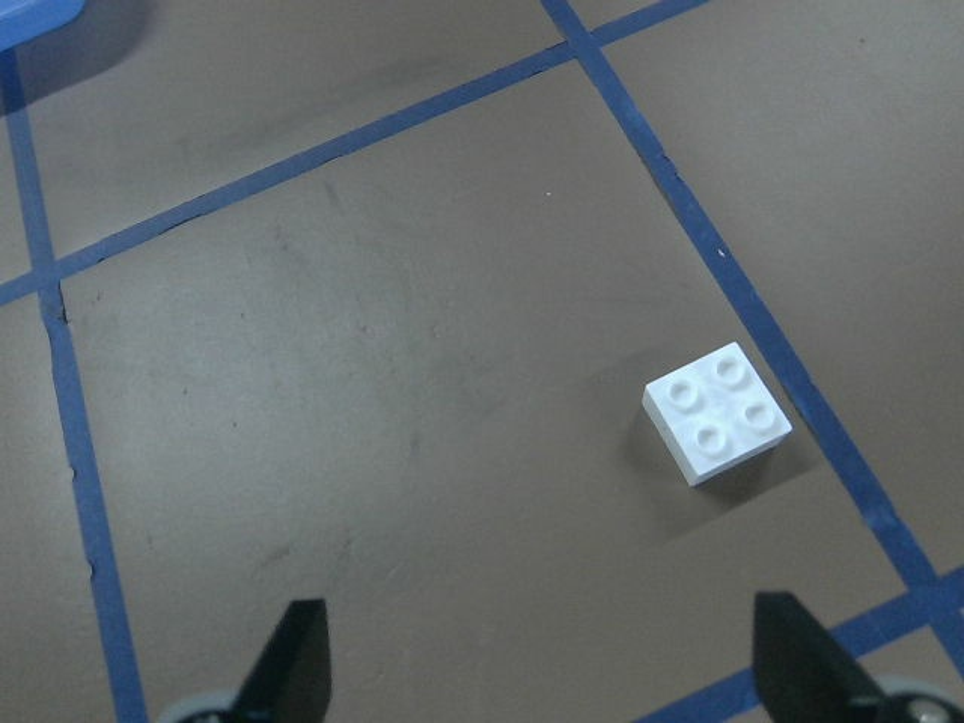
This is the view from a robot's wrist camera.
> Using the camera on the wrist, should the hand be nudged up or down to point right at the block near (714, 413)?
Looks like up.
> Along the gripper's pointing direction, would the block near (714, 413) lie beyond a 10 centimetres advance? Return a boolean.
false
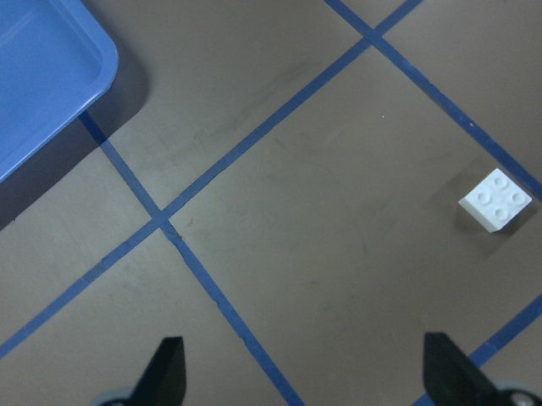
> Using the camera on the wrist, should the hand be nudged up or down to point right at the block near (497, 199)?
Looks like up.
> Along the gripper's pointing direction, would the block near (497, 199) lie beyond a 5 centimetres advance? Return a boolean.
true
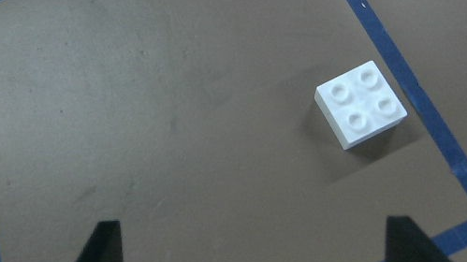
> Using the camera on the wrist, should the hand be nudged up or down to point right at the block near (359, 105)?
Looks like up.
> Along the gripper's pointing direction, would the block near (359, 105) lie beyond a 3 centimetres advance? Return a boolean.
true
